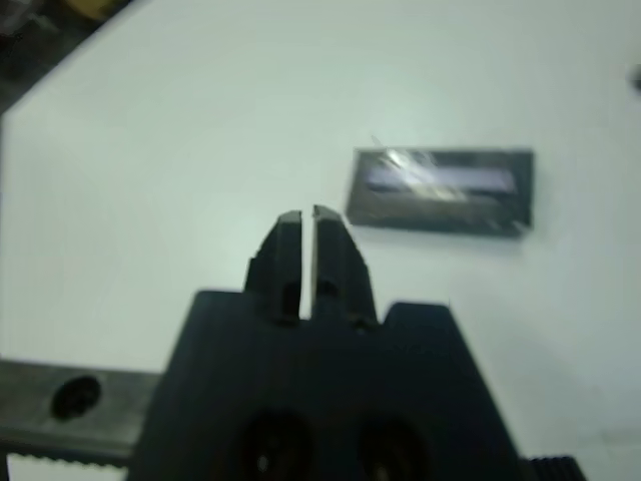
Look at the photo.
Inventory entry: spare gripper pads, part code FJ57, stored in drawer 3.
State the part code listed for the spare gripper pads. The part code for the spare gripper pads is FJ57.
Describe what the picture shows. A blurry view from behind a black two-fingered gripper looks onto a white surface where a dark, shiny rectangular item lies ahead and to the right of the fingertips.
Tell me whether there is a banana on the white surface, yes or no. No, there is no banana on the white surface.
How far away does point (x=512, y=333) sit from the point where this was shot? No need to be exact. It's about 0.18 meters away.
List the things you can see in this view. A dark gripper, a shiny dark rectangular object, a white surface and a grey metal bar with a hole are in view.
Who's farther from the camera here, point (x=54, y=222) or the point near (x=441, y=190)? My answer is point (x=54, y=222).
